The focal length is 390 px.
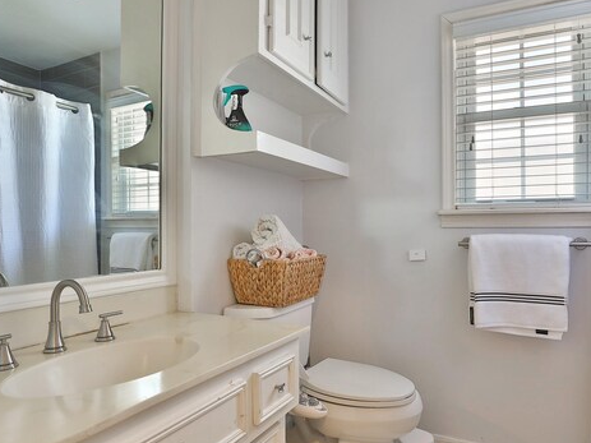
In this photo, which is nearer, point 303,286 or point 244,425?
point 244,425

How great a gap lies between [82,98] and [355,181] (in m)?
1.23

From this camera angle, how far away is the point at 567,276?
4.83ft

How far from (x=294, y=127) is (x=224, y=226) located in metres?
0.76

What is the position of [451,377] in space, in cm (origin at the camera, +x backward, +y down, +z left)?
(-176, 74, -74)

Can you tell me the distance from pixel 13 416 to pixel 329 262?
155cm

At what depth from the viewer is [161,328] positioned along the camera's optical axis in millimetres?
1194

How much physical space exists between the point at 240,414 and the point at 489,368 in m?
1.28

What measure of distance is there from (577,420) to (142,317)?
1.78 meters

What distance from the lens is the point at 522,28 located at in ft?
5.58

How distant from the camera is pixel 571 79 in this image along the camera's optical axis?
1611 millimetres

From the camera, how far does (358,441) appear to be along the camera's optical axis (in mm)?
1449

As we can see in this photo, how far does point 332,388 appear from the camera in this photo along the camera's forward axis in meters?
1.47

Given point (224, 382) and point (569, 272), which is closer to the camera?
point (224, 382)

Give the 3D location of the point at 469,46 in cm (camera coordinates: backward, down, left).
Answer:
(-181, -82, -82)

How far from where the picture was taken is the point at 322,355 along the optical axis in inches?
81.4

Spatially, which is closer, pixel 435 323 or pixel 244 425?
pixel 244 425

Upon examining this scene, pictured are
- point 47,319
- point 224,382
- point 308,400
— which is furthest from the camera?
point 308,400

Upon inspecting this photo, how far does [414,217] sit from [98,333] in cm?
139

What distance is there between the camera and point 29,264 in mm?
1085

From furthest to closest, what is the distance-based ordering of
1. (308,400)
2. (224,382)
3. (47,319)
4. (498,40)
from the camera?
(498,40) → (308,400) → (47,319) → (224,382)

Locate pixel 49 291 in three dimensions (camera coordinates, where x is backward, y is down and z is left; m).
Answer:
(-1.09, 0.19, 0.65)

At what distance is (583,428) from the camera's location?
1.50m
